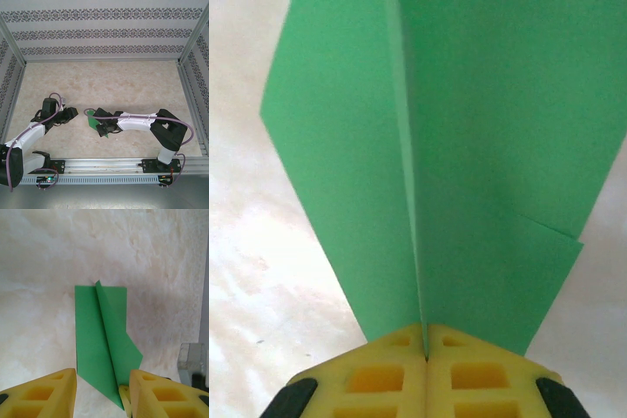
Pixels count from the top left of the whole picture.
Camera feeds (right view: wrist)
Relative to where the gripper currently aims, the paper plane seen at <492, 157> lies 19 mm right and 45 mm up.
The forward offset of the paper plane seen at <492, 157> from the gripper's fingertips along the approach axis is 22 mm.
